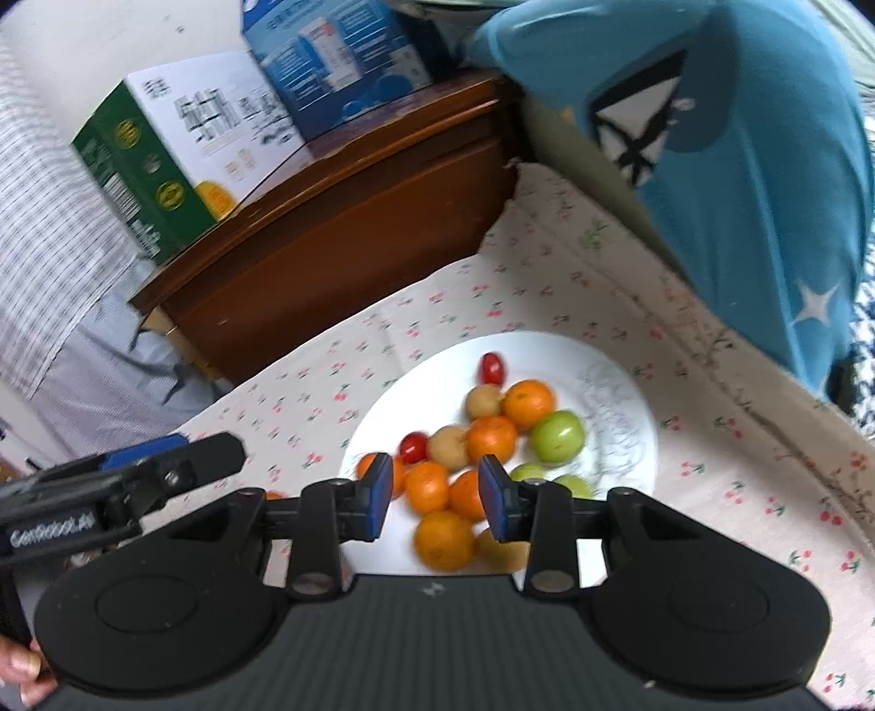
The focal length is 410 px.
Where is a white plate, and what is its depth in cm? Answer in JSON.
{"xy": [629, 394], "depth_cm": 22.5}
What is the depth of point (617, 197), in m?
0.219
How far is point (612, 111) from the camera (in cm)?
16.6
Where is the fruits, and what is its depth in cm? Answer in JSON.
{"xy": [493, 438], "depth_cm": 23.1}
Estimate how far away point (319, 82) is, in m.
0.475
